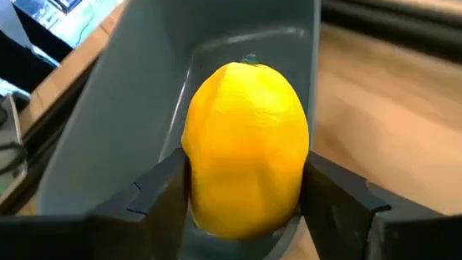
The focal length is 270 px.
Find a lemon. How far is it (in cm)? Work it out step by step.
Position in the image: (246, 150)
Endpoints: (245, 63), (245, 237)
Size in pixels = 237 - 63 = 174 px
True size: about 5.8 cm
Depth = focal length * true size / size in pixels = 270 * 5.8 / 174 = 9.0 cm
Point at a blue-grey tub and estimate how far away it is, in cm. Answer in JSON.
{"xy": [134, 88], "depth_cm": 21.0}
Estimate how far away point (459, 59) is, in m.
0.158
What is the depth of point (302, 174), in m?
0.092
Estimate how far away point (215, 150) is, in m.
0.086
